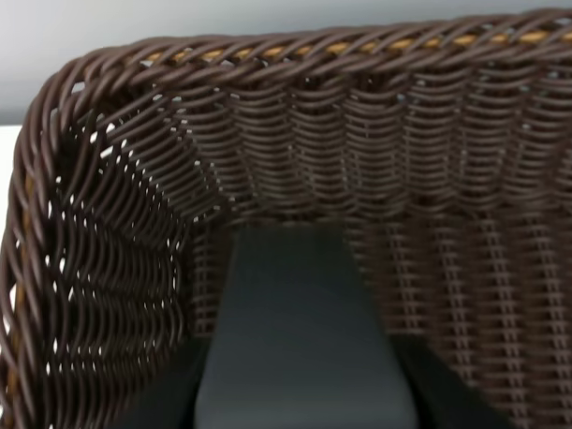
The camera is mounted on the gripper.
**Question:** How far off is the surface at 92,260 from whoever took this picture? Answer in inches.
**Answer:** That's 8.1 in.

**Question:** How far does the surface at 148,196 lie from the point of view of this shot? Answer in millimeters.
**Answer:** Approximately 242 mm.

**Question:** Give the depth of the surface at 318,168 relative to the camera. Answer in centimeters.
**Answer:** About 24.2 cm.

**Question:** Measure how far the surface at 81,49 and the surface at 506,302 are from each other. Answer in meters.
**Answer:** Roughly 0.239 m in a straight line.

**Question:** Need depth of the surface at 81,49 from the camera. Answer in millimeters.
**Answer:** The depth is 294 mm.

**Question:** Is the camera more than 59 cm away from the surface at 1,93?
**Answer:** No.

